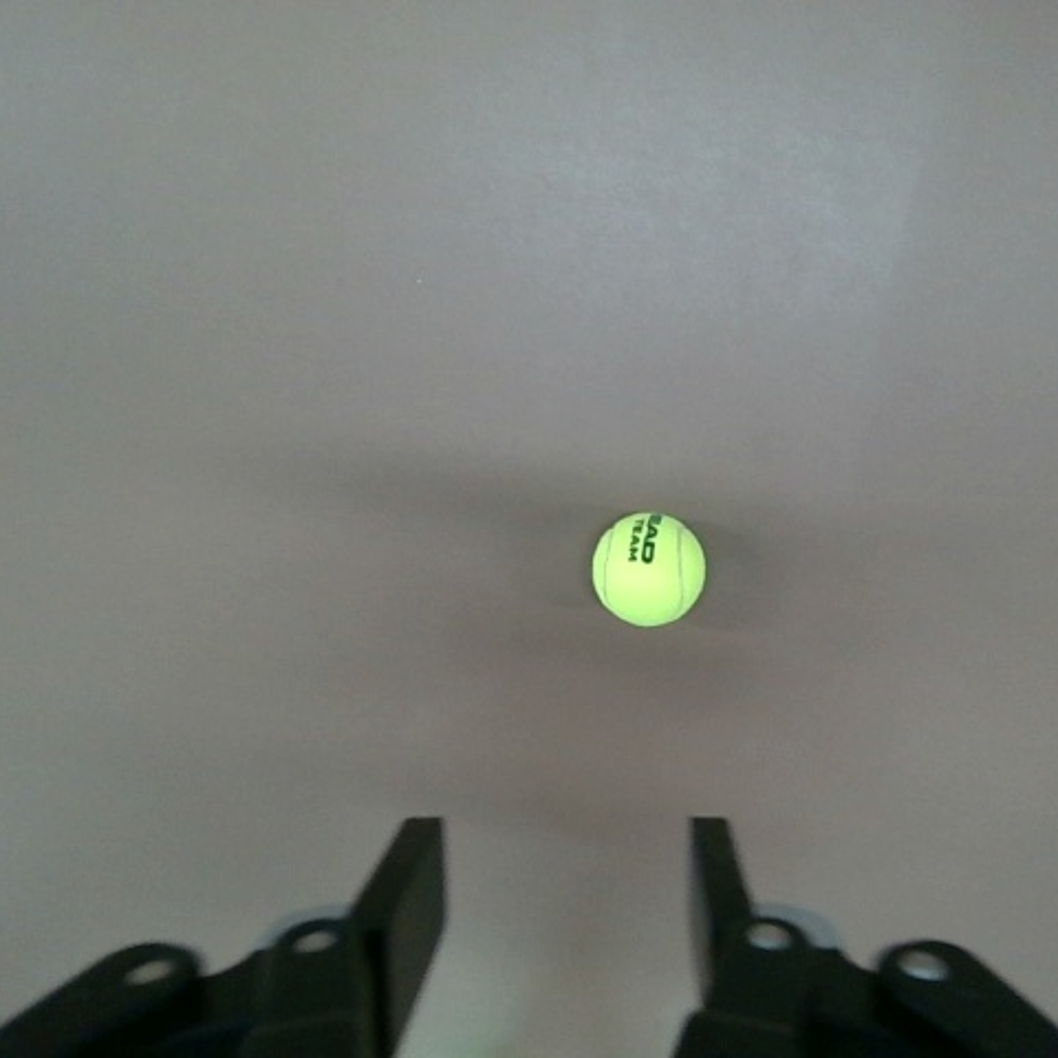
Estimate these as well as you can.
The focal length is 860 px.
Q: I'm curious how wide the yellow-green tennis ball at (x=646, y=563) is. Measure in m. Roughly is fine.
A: I'd estimate 0.06 meters.
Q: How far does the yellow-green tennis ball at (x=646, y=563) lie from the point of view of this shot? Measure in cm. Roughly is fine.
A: Estimated at 46 centimeters.
